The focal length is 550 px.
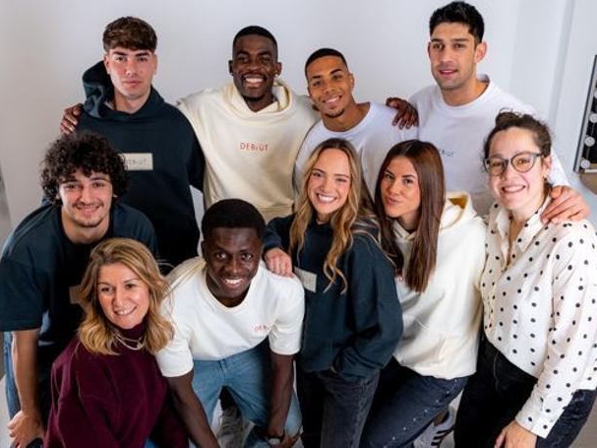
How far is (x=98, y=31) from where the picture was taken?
288cm

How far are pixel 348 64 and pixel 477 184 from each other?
3.86 feet

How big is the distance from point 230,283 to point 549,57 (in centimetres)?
240

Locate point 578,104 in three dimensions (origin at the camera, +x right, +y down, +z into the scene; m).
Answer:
(1.60, -0.68, 3.13)

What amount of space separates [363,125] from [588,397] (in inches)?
51.2

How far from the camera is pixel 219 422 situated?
2.57 m

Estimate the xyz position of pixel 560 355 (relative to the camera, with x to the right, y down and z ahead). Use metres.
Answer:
(0.77, 0.39, 1.62)

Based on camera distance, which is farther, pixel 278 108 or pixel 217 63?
pixel 217 63

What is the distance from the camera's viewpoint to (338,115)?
2.29 m

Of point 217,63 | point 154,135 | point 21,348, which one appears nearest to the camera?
point 21,348

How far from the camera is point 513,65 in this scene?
315cm

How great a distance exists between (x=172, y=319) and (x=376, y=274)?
69 cm

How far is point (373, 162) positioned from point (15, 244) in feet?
4.53

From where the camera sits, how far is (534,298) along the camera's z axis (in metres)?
1.65

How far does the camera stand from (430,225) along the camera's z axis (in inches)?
72.3

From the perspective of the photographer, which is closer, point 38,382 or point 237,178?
point 38,382

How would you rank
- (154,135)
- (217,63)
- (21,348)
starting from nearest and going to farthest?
(21,348), (154,135), (217,63)

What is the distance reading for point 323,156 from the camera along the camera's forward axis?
1.87 metres

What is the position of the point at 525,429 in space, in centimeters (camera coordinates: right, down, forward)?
(71, 64, 171)

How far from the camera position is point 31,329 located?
1.84 metres

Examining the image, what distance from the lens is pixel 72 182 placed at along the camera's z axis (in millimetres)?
1777

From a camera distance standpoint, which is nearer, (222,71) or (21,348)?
(21,348)

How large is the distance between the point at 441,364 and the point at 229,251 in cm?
87
